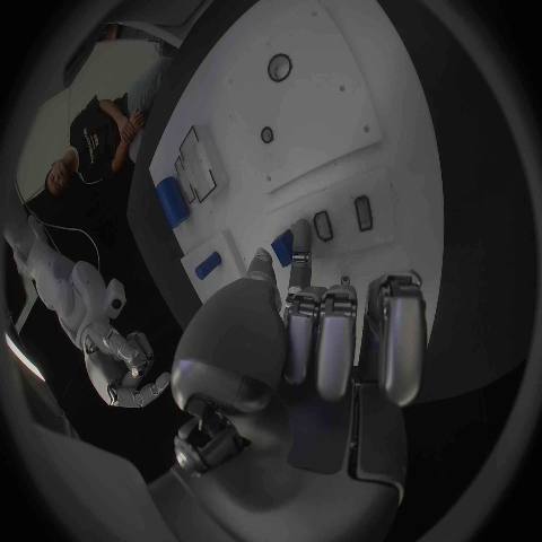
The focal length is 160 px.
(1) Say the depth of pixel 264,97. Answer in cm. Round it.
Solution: 10
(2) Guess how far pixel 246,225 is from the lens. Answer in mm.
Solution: 167
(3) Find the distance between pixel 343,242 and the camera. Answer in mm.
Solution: 121
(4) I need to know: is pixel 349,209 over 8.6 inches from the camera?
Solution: no
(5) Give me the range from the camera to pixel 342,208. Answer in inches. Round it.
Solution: 4
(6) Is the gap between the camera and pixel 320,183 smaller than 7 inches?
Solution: yes
